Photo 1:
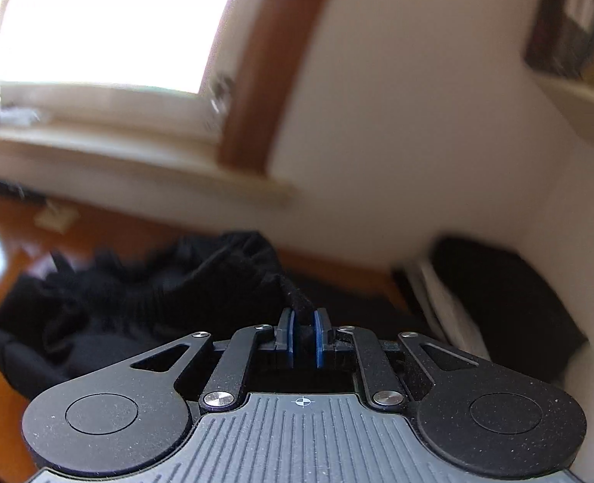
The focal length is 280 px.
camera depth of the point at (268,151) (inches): 15.4
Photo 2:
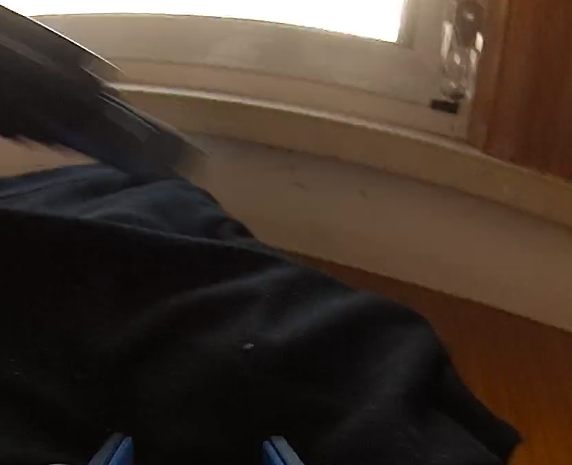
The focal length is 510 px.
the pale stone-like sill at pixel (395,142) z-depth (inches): 14.7
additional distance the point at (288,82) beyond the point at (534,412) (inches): 9.8
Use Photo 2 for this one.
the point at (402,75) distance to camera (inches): 19.4
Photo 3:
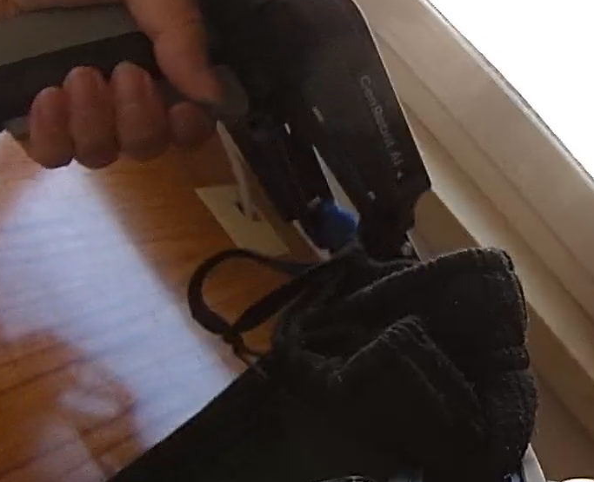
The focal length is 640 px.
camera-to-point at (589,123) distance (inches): 21.2
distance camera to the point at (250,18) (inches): 8.6
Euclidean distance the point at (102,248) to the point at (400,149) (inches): 8.0
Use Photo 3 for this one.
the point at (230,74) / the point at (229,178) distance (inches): 10.4
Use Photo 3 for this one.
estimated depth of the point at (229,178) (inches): 19.5
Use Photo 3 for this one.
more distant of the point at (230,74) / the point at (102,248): point at (102,248)
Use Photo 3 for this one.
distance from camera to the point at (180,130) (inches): 9.4
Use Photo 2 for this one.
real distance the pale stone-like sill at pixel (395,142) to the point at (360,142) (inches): 1.0
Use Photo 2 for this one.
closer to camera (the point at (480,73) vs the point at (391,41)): point at (480,73)
